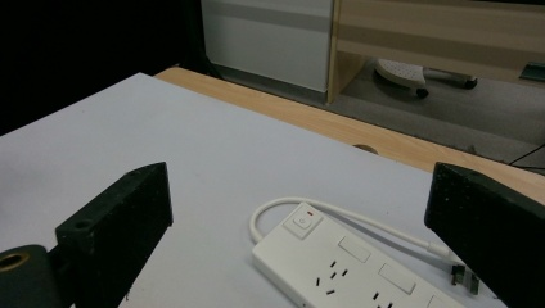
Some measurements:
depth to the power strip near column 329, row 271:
26.0cm
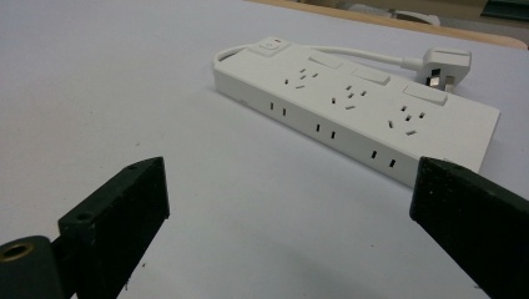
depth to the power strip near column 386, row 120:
18.6cm
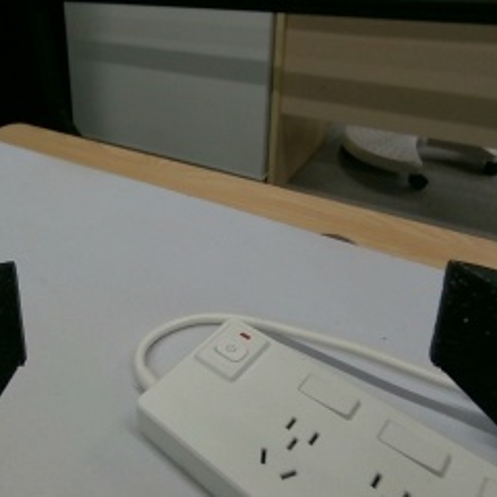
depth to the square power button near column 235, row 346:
26.5cm
